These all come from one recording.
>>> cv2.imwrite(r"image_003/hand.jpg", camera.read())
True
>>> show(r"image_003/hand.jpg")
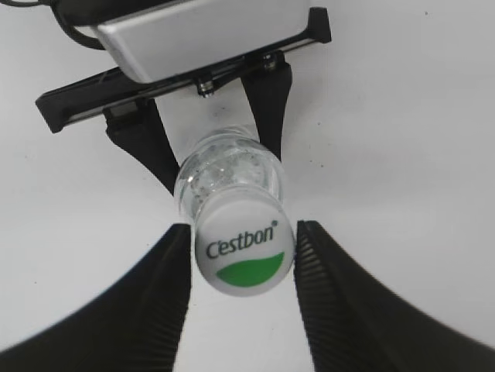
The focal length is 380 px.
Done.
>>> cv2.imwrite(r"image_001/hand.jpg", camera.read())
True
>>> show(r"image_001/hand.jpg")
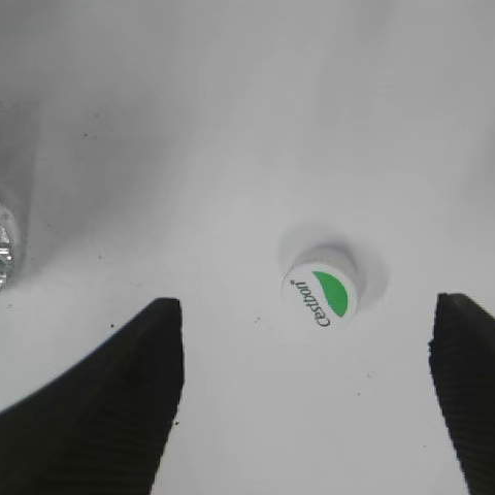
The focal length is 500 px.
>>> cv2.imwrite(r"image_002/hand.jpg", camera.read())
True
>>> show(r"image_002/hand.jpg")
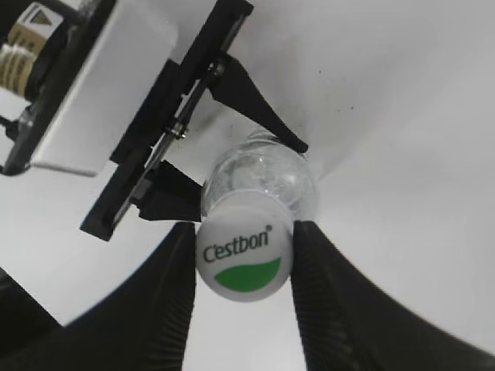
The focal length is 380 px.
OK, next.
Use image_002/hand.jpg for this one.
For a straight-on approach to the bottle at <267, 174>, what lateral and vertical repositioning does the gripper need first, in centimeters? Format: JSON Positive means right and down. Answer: {"right_cm": 0.9, "down_cm": -1.2}
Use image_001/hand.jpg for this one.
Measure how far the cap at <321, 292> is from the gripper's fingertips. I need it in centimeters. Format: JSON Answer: {"answer_cm": 8.9}
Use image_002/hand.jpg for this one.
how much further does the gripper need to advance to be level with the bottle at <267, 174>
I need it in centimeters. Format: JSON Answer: {"answer_cm": 3.3}
